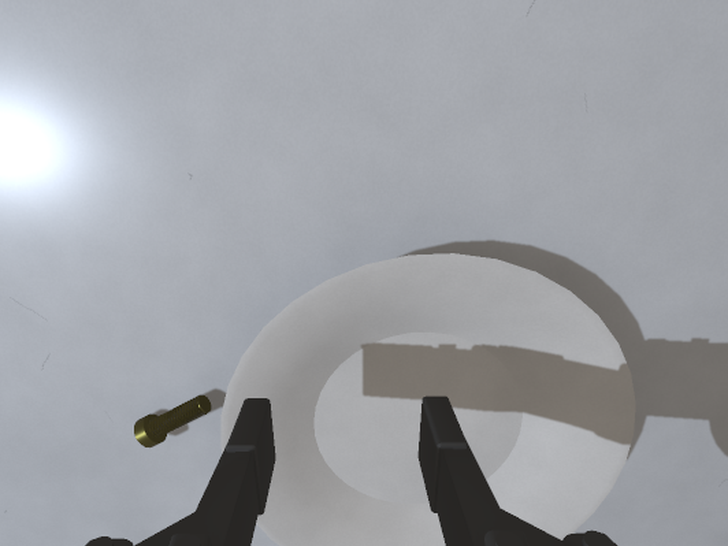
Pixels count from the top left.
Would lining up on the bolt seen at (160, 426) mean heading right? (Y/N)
N
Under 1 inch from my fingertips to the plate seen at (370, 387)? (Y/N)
N
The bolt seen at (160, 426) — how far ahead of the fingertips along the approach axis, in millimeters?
36 millimeters
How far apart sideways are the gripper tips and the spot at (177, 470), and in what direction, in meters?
0.074 meters left
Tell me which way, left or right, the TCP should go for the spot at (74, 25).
left
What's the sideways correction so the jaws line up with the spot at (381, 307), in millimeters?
12 millimeters right
